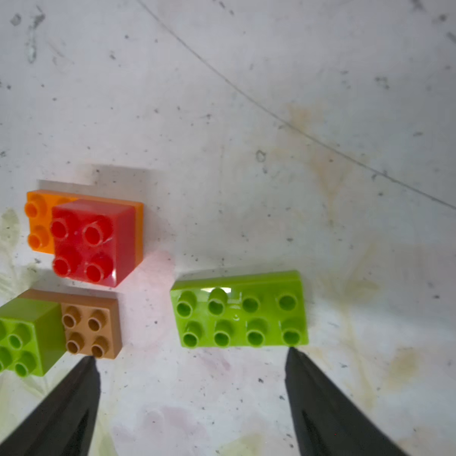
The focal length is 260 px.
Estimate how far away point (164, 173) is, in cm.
12.7
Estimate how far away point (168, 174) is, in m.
0.127
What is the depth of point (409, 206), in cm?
10.6
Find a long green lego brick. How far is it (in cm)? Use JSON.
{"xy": [243, 311], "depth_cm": 11.9}
